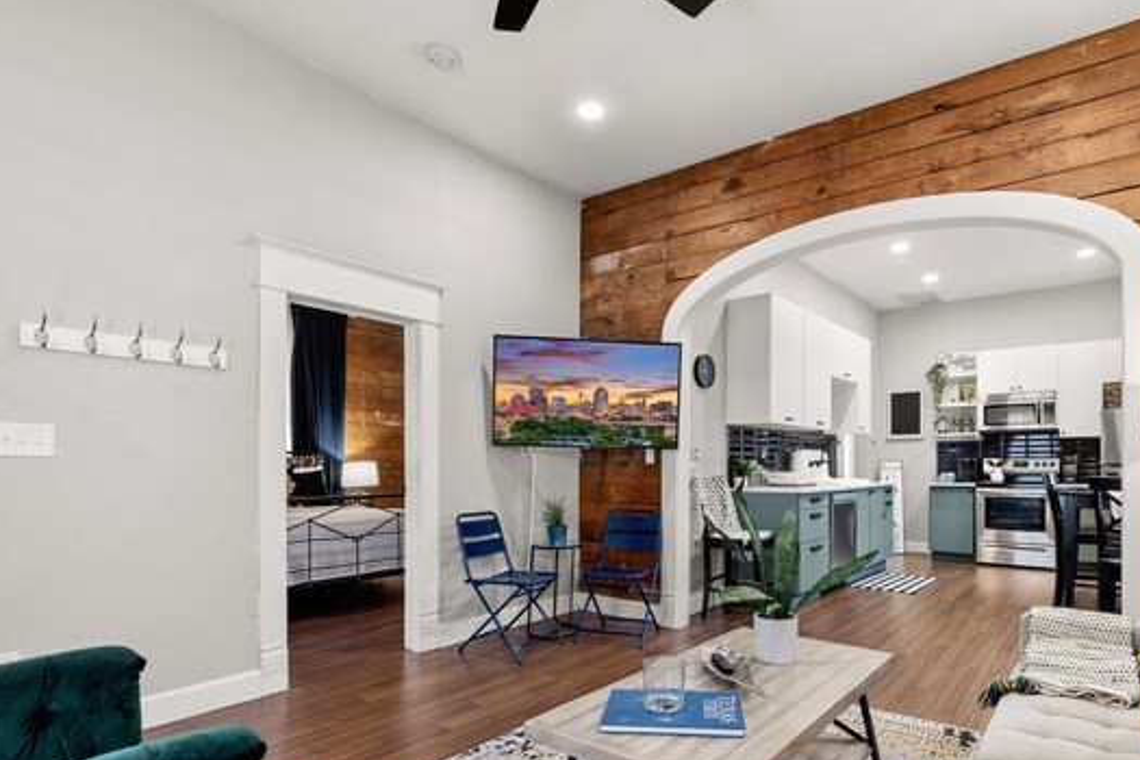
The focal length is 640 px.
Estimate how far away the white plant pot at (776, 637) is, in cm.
225.8
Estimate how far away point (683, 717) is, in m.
1.77
